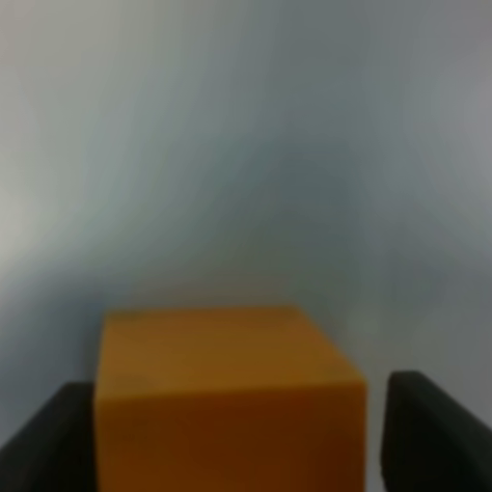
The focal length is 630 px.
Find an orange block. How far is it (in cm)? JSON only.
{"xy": [226, 402], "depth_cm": 9.5}
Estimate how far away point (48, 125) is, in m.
0.12
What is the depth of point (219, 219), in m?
0.13
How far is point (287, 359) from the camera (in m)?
0.11
